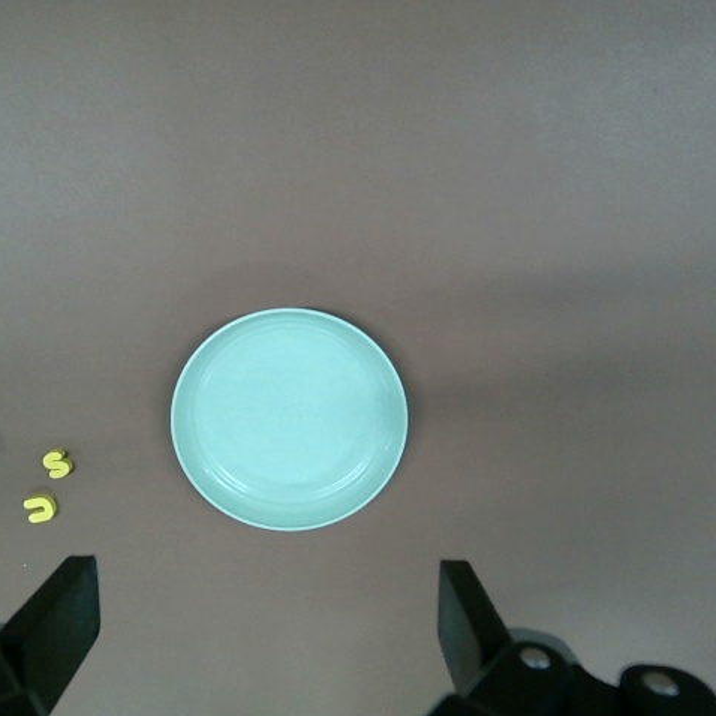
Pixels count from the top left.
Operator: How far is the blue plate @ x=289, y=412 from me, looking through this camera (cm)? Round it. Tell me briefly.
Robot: 51 centimeters, roughly.
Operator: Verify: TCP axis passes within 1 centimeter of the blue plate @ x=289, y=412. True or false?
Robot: false
